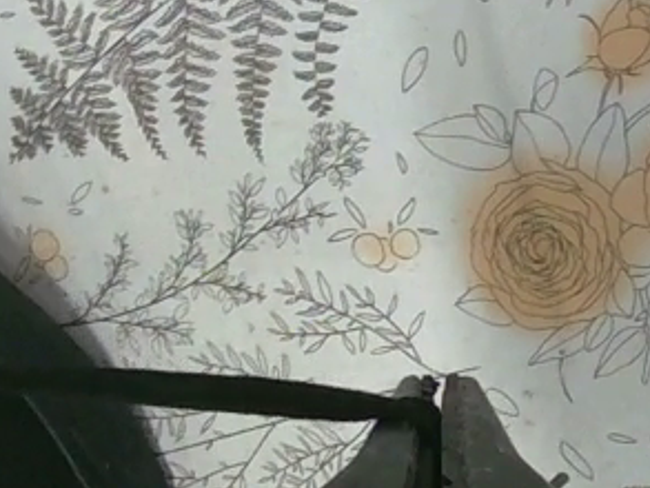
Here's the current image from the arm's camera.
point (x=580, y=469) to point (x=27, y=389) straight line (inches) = 6.1
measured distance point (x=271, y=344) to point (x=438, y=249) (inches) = 2.3
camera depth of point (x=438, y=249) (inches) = 10.0
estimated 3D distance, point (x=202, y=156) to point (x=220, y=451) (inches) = 3.4
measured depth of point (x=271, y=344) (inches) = 11.0
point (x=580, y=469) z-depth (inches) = 9.7
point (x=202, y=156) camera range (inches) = 11.0
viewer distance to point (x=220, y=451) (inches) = 11.4
